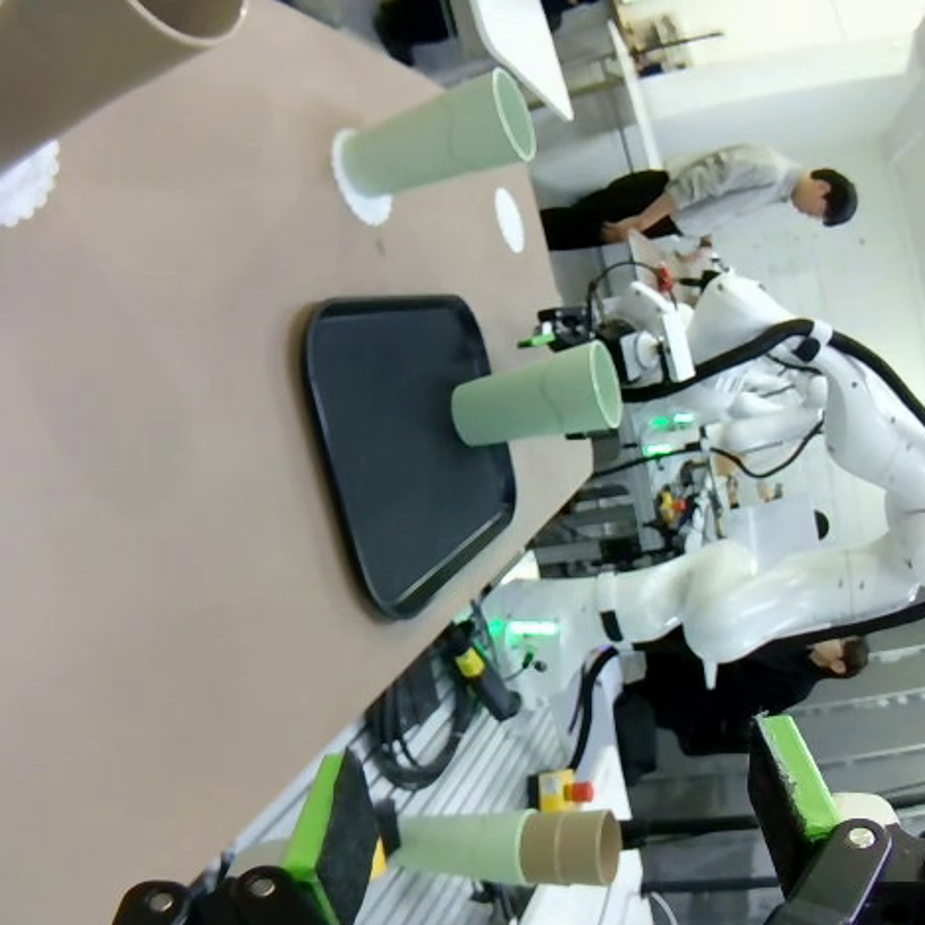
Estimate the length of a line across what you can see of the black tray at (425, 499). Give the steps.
True size ≈ 26.2 cm
Opposite edges: (378, 298), (444, 582)
Size in pixels = sqrt((444 - 378)^2 + (582 - 298)^2) = 292 px
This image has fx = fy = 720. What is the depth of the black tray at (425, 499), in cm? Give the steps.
Distance from the camera = focal length * true size / size in pixels = 720 * 26.2 / 292 = 64.6 cm
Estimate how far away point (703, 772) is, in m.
3.875
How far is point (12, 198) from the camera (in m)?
0.281
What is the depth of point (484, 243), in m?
0.900
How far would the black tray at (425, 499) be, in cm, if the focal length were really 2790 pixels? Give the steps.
Distance from the camera = focal length * true size / size in pixels = 2790 * 26.2 / 292 = 250.3 cm
